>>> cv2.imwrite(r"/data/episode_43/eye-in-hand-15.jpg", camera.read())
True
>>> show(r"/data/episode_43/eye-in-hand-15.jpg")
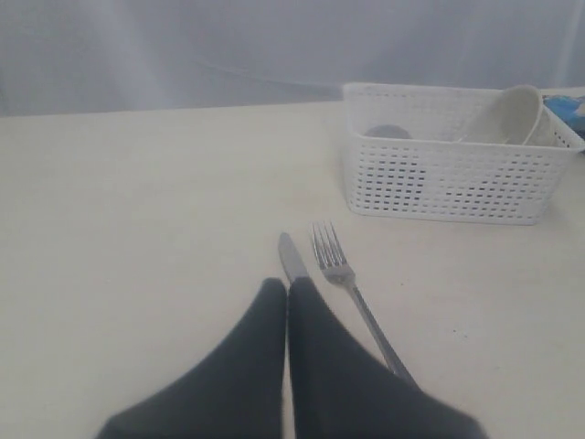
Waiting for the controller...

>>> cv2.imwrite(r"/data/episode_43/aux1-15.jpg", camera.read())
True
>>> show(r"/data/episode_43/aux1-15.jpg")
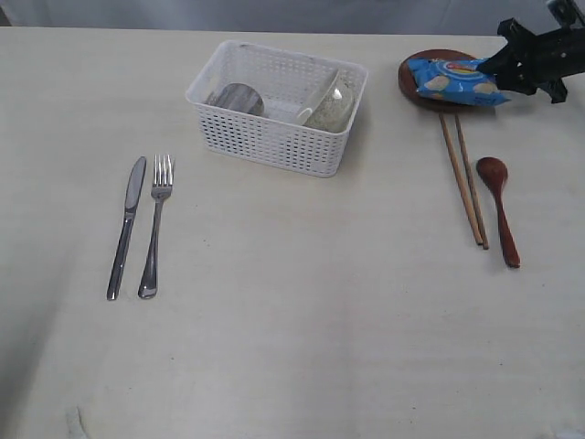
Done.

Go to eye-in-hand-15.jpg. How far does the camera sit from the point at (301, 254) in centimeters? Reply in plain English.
The point at (301, 254) lies at roughly 40.8 cm from the camera.
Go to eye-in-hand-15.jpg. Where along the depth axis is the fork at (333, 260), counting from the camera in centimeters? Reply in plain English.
The estimated depth of the fork at (333, 260) from the camera is 40.1 cm.
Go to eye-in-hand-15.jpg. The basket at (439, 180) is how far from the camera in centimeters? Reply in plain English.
The camera depth at the basket at (439, 180) is 42.5 cm.
